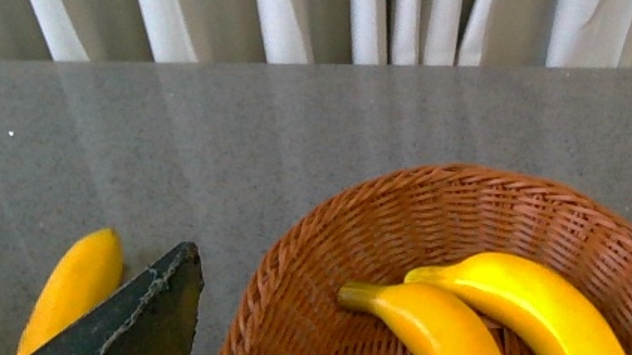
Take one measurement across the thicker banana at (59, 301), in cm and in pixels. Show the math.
True size ≈ 8.6 cm
Endpoints: (19, 342), (119, 242)
Size in the image = √((119 − 19)² + (342 − 242)²) = 141 px
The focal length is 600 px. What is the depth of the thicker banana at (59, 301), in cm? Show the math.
Depth = focal length × true size ÷ size in the image = 600 × 8.6 ÷ 141 = 36.6 cm
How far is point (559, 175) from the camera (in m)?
0.499
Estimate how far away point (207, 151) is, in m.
0.535
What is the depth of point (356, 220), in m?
0.373
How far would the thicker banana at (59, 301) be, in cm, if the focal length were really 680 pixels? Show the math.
Depth = focal length × true size ÷ size in the image = 680 × 8.6 ÷ 141 = 41.5 cm
